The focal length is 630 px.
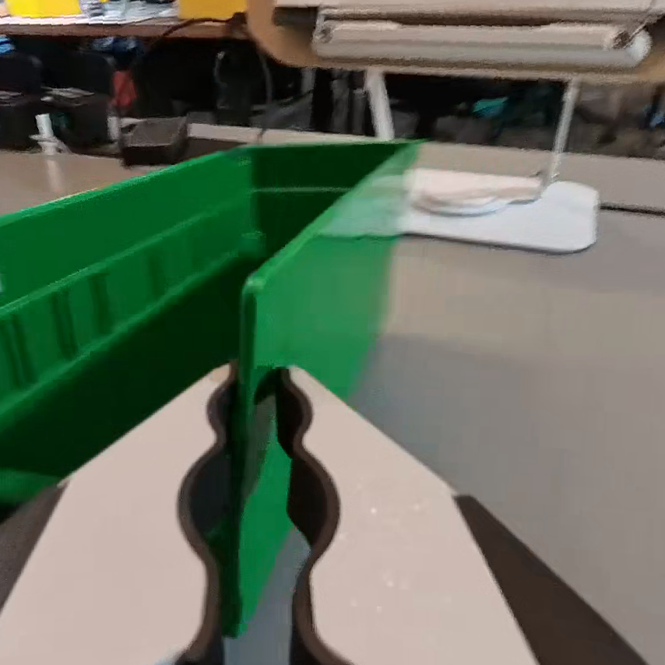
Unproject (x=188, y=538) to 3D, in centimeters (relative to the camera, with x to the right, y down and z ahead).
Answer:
(-2.0, 2.9, 8.0)

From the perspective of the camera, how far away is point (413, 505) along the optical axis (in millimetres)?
91

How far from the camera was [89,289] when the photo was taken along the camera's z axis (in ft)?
0.723

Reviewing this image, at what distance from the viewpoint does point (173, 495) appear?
88mm

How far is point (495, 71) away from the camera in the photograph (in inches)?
18.40

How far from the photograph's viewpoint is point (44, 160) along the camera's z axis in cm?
72.1

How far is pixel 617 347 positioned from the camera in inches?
15.47

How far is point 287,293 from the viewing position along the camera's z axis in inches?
5.96

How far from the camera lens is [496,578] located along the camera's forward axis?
0.259ft

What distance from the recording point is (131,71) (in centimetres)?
224.0

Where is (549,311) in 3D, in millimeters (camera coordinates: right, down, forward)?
(136, -8, 432)
